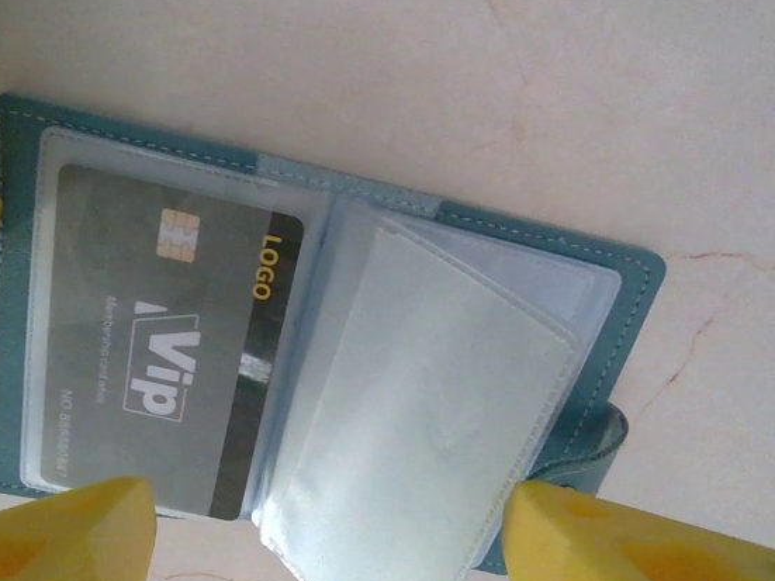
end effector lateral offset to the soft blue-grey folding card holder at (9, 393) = 85 mm to the left
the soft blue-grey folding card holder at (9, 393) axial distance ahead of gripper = 50 mm
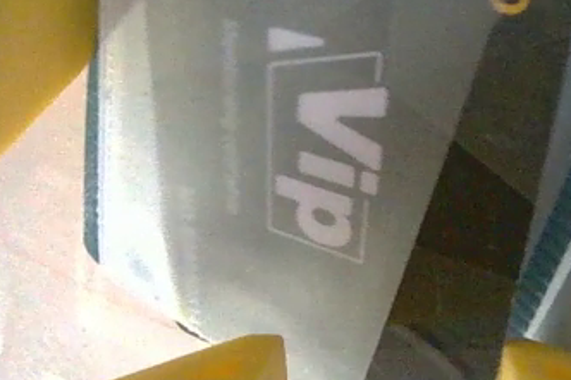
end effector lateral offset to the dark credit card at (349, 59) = 5 mm to the left
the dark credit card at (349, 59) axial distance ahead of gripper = 7 mm
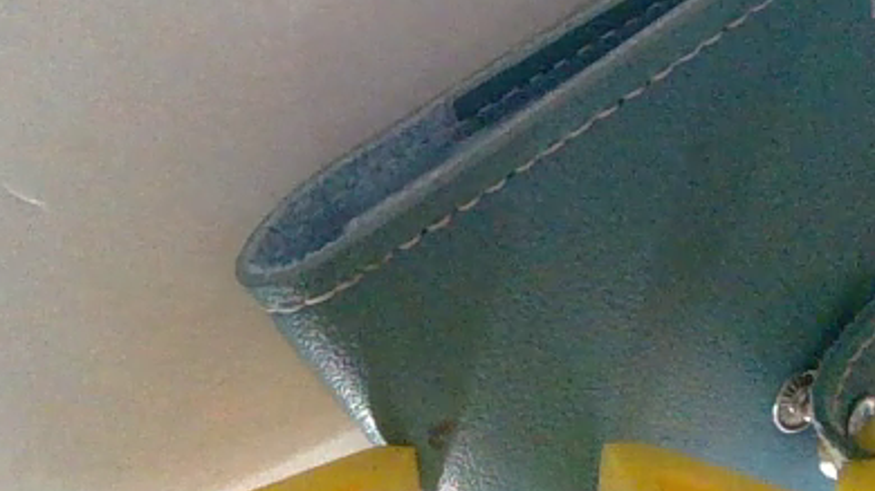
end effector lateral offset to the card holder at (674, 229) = 17 mm to the right
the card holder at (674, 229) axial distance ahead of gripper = 10 mm
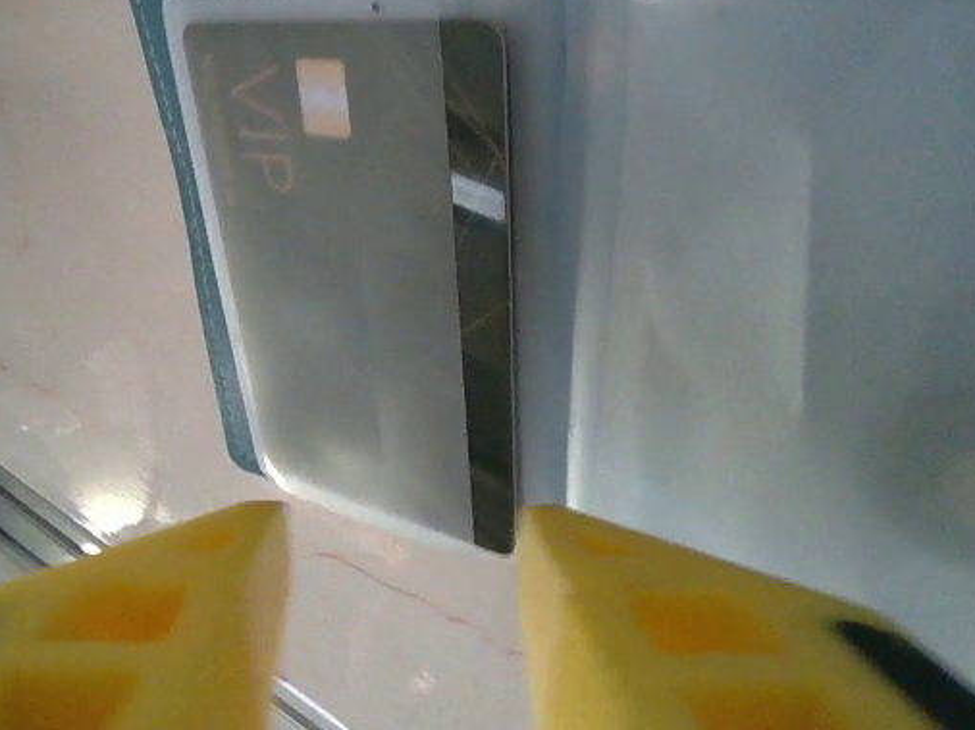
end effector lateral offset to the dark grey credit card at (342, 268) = 10 mm to the left
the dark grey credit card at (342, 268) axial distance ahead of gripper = 41 mm
